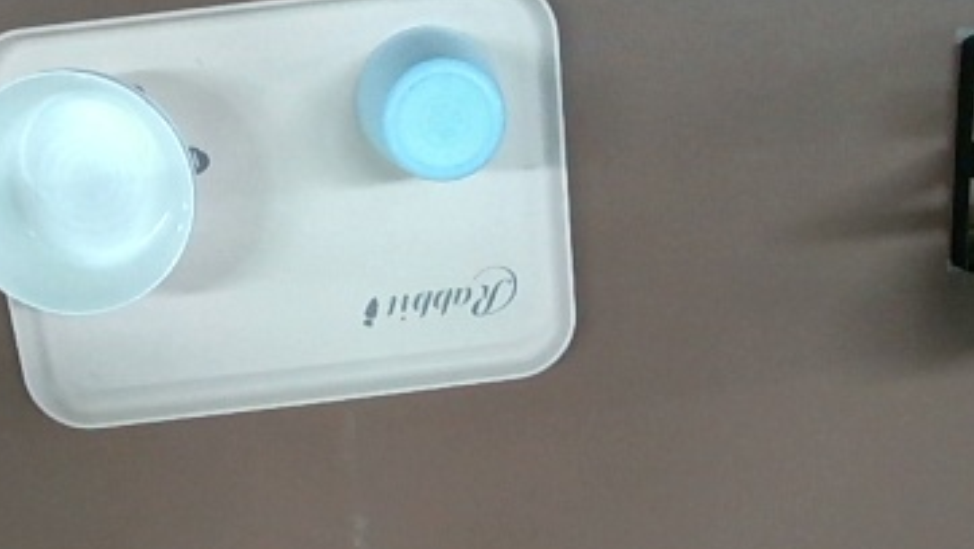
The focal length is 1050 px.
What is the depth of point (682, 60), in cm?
55.3
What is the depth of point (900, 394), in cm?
60.7
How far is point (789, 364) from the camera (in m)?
0.60
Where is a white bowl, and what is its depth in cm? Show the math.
Location: (65, 170)
Edges: (68, 71), (68, 313)
Size in pixels = 313 - 71 = 242 px
True size: about 12.0 cm
Depth = focal length * true size / size in pixels = 1050 * 12.0 / 242 = 52.1 cm
